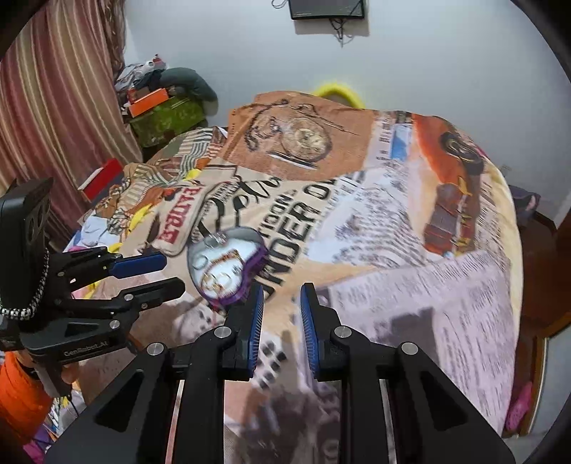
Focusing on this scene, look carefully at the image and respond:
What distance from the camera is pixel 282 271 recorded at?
0.26 metres

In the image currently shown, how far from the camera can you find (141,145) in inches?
57.03

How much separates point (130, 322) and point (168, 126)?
61.56 inches

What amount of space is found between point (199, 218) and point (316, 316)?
28.9 centimetres

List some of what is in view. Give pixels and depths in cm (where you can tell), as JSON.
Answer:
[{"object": "tray", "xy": [228, 264], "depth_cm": 25.7}, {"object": "striped curtain", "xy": [53, 106]}]

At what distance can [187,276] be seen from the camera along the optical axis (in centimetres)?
28.0

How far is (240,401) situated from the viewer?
0.14 metres

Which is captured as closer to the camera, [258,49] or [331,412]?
[331,412]

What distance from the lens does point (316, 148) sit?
0.51 m

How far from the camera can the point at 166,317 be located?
0.24 meters

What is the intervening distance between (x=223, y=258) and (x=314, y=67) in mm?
1288

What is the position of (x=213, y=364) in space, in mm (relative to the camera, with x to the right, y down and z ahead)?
(-21, 42, 61)

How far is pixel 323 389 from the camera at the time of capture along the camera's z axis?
14.6cm

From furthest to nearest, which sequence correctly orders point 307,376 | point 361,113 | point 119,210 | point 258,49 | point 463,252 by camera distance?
point 258,49
point 119,210
point 361,113
point 463,252
point 307,376

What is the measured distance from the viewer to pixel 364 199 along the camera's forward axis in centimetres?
31.5

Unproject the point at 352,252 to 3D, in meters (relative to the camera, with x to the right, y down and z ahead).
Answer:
(0.087, 0.020, 0.248)

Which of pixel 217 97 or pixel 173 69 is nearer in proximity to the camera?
pixel 173 69

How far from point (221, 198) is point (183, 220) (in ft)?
0.24
